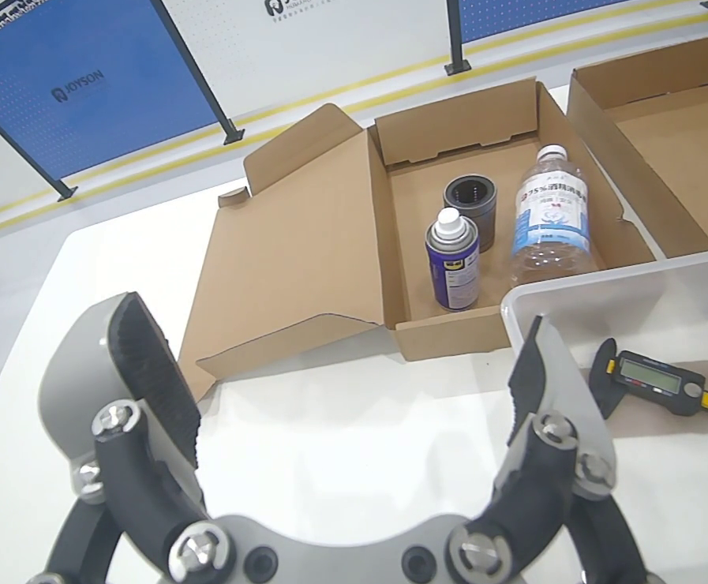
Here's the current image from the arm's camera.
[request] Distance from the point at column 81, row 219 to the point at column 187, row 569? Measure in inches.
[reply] approximately 125.7 in
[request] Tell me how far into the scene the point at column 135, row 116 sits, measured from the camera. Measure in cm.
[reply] approximately 246.3 cm
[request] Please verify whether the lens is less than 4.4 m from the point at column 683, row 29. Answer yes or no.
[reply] yes
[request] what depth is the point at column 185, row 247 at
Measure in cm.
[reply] approximately 57.4 cm
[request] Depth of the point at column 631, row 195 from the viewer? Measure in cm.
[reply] approximately 39.8 cm
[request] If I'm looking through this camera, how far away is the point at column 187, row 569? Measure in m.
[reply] approximately 0.054 m
